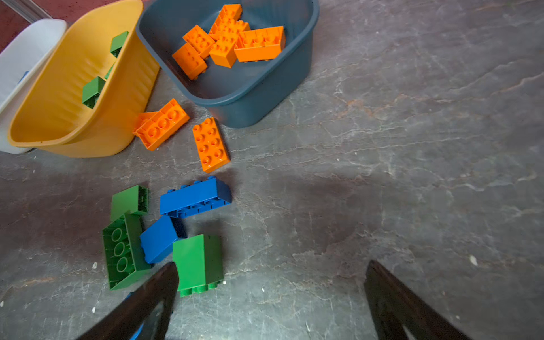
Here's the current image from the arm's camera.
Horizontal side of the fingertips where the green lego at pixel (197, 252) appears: left
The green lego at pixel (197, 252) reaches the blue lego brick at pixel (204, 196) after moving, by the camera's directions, 0.1 cm right, 4.3 cm up and 1.8 cm forward.
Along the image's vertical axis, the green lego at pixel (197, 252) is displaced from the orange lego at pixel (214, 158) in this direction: down.
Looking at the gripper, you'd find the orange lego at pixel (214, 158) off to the left in this shot.
